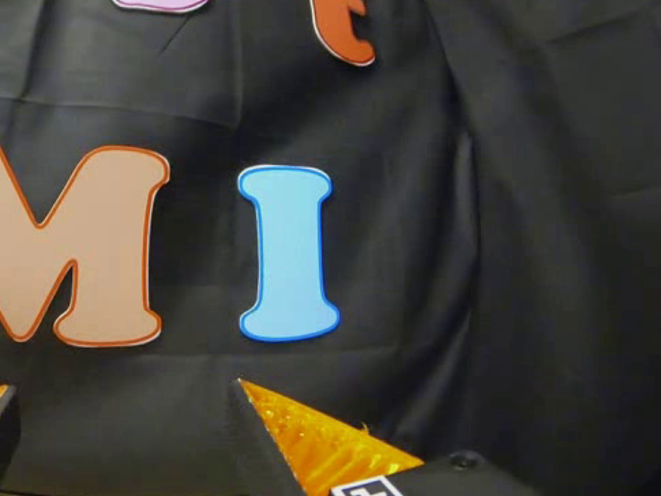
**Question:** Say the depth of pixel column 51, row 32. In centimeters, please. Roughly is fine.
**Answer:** 44 centimeters.

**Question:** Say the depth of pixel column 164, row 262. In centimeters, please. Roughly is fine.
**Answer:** 54 centimeters.

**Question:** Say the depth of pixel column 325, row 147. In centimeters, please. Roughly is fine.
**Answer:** 72 centimeters.

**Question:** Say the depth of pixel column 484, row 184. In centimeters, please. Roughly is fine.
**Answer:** 97 centimeters.

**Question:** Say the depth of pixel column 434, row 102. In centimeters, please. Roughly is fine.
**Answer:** 95 centimeters.

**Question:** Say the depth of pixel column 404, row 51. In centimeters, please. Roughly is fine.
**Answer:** 93 centimeters.

